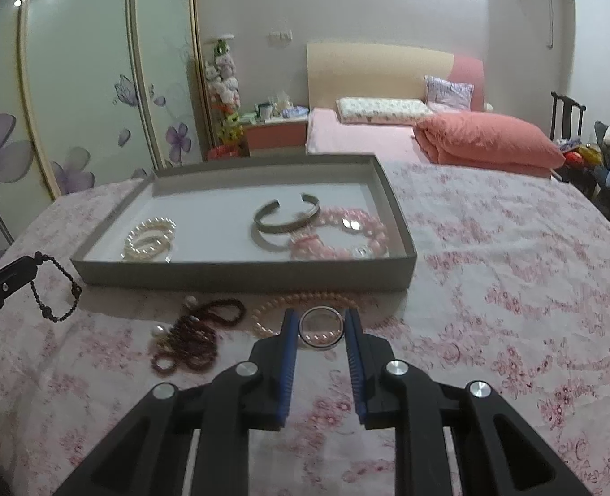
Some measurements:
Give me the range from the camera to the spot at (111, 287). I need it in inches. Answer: 8.8 in.
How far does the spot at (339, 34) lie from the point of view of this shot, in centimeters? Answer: 163.2 cm.
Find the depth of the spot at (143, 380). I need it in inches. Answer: 5.9 in.
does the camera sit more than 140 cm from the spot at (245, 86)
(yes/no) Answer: Yes.
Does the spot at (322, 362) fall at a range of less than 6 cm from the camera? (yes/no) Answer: No.
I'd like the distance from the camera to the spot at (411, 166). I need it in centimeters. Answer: 38.3 cm.
